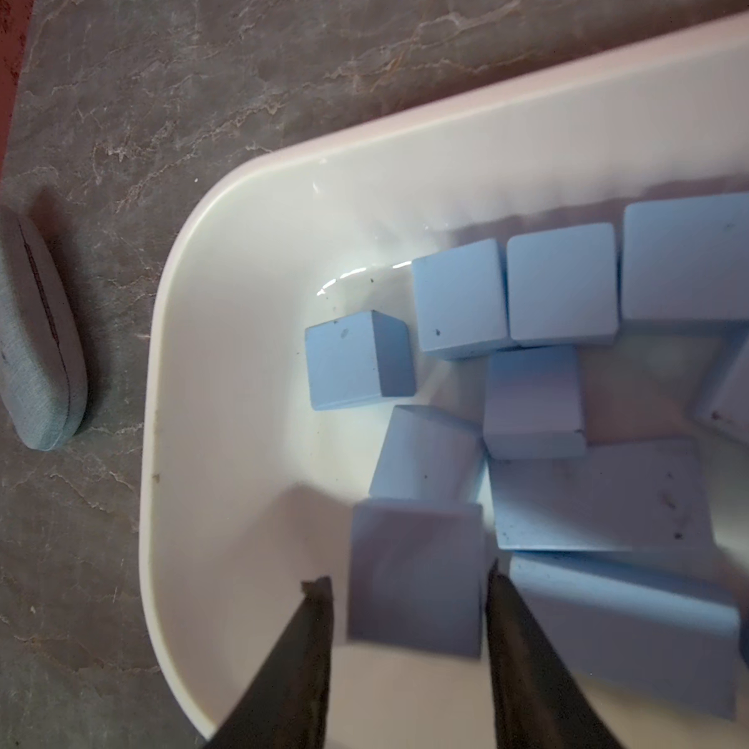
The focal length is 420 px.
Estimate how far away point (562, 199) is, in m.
0.127
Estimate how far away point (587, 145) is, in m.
0.106
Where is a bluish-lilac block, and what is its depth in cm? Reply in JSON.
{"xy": [535, 394], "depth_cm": 13.1}
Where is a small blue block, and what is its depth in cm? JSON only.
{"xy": [356, 349], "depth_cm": 14.8}
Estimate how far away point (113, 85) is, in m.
0.280
